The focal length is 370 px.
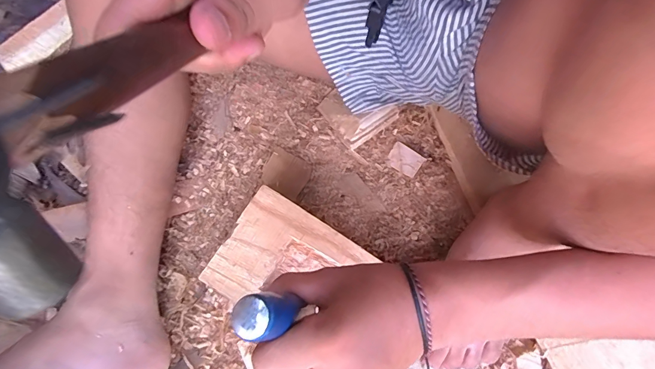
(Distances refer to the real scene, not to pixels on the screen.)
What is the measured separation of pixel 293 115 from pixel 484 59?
24.0 centimetres

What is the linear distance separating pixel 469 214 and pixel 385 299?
26.6 cm

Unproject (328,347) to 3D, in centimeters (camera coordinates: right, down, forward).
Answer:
(0.0, 8.7, 19.9)

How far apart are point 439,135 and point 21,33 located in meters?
0.49

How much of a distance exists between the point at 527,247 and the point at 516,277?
8.5 cm

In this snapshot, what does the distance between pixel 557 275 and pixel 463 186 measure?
0.24 m

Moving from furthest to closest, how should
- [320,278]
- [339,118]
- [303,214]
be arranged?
1. [339,118]
2. [303,214]
3. [320,278]

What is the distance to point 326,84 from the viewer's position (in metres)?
0.46

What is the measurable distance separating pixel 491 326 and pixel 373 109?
26.4 cm

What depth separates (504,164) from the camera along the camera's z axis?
0.33 metres

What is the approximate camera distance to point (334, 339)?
0.657ft

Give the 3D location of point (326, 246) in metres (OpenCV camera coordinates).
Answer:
(-0.002, 0.065, 0.389)

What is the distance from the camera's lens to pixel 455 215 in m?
0.45

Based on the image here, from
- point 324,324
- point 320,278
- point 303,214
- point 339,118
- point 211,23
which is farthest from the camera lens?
point 339,118

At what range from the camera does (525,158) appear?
0.33 metres

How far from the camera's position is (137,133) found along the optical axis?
1.202 feet

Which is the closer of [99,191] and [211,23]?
[211,23]

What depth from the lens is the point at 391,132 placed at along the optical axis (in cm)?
45.4

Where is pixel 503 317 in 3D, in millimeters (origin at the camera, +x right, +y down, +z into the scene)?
(104, 79, 221)

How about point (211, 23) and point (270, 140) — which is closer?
point (211, 23)

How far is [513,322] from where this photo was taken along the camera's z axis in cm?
22.2

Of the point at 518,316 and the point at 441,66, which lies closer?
the point at 518,316

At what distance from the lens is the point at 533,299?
212 mm
